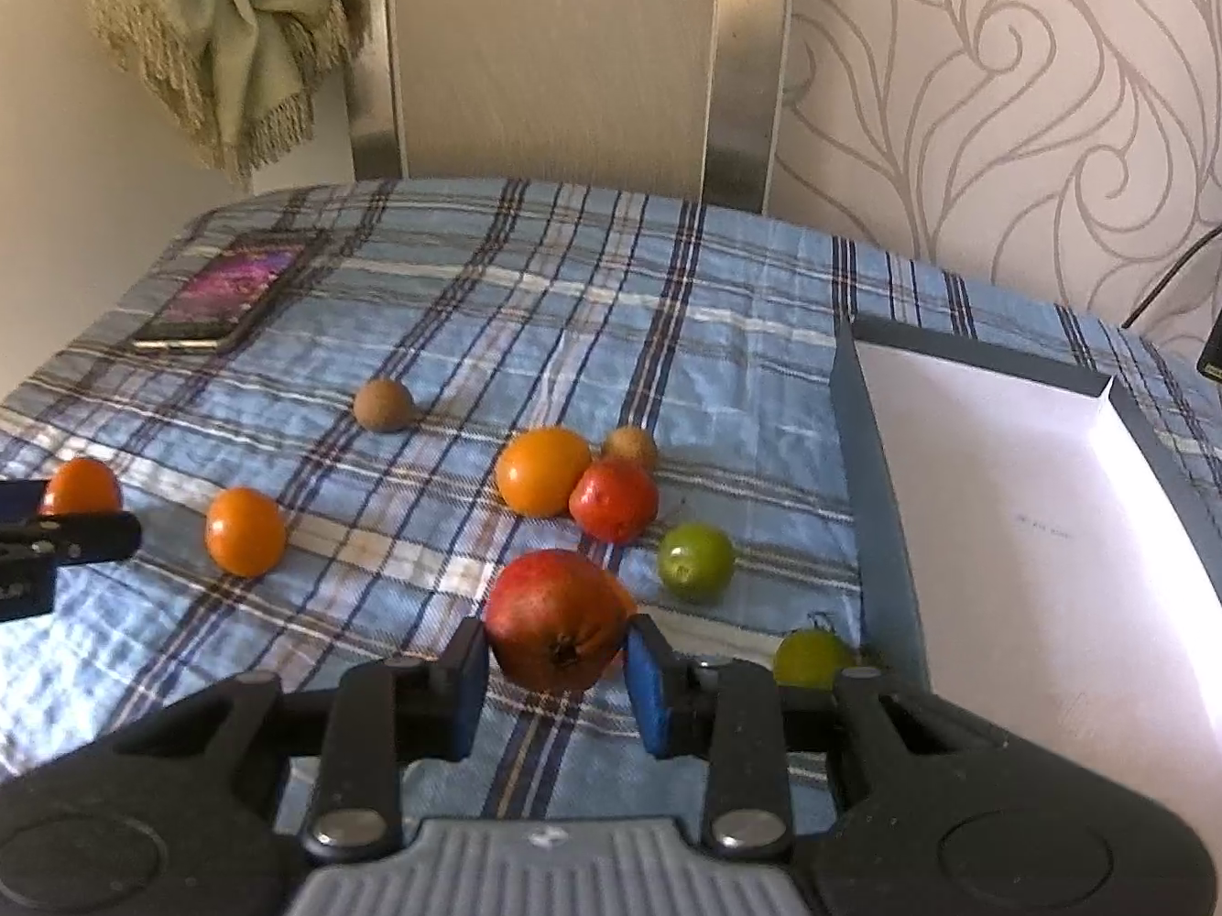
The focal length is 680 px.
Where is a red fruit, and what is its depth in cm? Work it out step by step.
Location: (557, 620)
Edges: (530, 690), (581, 554)
Size in pixels = √((581 − 530)² + (690 − 554)²) = 145 px
Real size ≈ 3.1 cm
Depth = focal length × real size / size in pixels = 680 × 3.1 / 145 = 14.5 cm
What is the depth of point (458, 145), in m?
0.574
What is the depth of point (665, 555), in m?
0.227
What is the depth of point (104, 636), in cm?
20.3
